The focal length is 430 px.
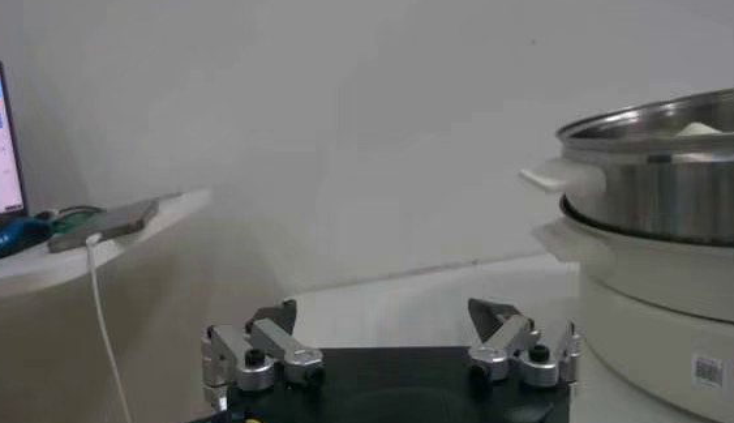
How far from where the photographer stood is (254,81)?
666mm

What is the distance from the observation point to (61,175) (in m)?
0.72

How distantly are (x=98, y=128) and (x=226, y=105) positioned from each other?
0.22m

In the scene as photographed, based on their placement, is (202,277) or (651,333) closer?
(651,333)

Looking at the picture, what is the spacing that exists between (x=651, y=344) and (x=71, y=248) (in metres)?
0.48

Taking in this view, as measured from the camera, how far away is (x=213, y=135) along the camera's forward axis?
0.69m

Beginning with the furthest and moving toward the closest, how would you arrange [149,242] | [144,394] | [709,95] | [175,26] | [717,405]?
[144,394] > [149,242] > [175,26] > [709,95] > [717,405]

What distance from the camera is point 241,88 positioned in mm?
670

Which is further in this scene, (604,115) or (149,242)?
(149,242)

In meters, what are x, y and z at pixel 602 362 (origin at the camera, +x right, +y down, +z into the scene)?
(0.224, 0.143, 0.411)

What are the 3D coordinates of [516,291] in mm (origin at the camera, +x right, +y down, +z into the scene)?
(205, 110, 594)

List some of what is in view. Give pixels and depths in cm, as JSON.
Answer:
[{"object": "steamer", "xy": [683, 158], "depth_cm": 27.9}]

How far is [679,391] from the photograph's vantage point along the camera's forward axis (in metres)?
0.33

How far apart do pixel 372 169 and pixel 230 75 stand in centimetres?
26.7

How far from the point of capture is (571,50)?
63.1cm

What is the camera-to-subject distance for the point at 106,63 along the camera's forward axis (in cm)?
67.1

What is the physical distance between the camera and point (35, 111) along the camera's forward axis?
69.6 centimetres

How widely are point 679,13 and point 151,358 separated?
102.8cm
